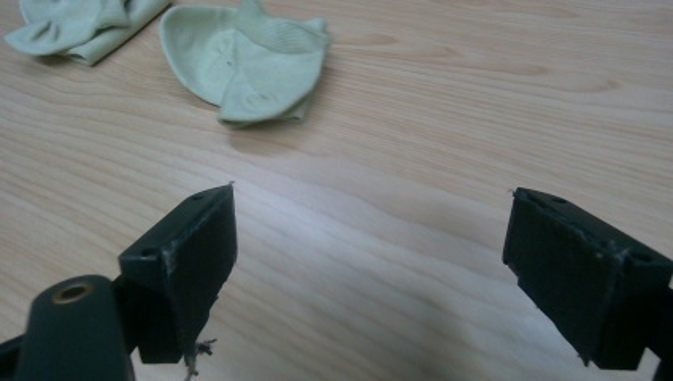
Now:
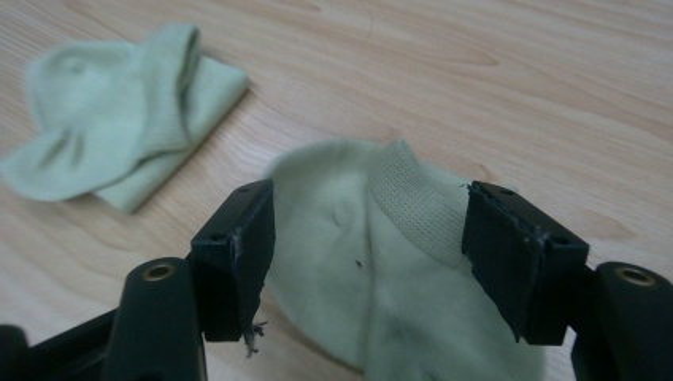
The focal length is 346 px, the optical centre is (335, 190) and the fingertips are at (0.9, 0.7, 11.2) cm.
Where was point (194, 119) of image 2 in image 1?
[133, 12]
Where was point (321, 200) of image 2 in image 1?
[212, 42]
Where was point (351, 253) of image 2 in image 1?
[225, 60]
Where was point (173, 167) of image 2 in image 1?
[121, 40]
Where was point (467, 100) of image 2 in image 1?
out of view
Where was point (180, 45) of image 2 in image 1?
out of view
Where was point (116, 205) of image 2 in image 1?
[83, 56]
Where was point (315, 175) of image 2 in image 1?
[206, 28]
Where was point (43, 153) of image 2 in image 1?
[34, 33]
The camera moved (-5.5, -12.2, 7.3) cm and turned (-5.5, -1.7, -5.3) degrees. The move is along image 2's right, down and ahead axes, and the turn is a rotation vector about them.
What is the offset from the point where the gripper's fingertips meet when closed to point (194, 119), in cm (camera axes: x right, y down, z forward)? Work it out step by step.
Same point in image 1: (133, 12)
Lens distortion: small
Without the rotation = (133, 12) rotated by (5.5, 1.7, 5.3) degrees = (155, -48)
Disparity in y = -48 − 119 = -167 px
Pixels from centre = -48 − 190 = -238 px
Depth = (focal length × move down − pixels from centre × move ahead) / disparity = (346 × (-12.2) − (-238) × 7.3) / (-167) = (-4221.2 − (-1737.4)) / (-167) = -2483.8 / (-167) = 14.9 cm
Right of the camera = (x − centre x) × depth / focal length = (194 − 335) × 14.9 / 346 = -6.1 cm
Down from the camera = (y − centre y) × depth / focal length = (119 − 190) × 14.9 / 346 = -3.1 cm
Offset = (right, down, depth) − fingertips = (-6.1, -3.1, 14.9) − (0.9, 0.7, 11.2) = (-7.0, -3.8, 3.7) cm
Between the fingers? no
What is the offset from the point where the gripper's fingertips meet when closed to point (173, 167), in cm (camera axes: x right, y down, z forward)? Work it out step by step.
Same point in image 1: (121, 40)
Lens distortion: small
Without the rotation = (121, 40) rotated by (5.5, 1.7, 5.3) degrees = (141, -18)
Disparity in y = -18 − 167 = -185 px
Pixels from centre = -18 − 190 = -208 px
Depth = (focal length × move down − pixels from centre × move ahead) / disparity = (346 × (-12.2) − (-208) × 7.3) / (-185) = (-4221.2 − (-1518.4)) / (-185) = -2702.8 / (-185) = 14.6 cm
Right of the camera = (x − centre x) × depth / focal length = (173 − 335) × 14.6 / 346 = -6.8 cm
Down from the camera = (y − centre y) × depth / focal length = (167 − 190) × 14.6 / 346 = -1.0 cm
Offset = (right, down, depth) − fingertips = (-6.8, -1.0, 14.6) − (0.9, 0.7, 11.2) = (-7.7, -1.7, 3.4) cm
Between the fingers? no
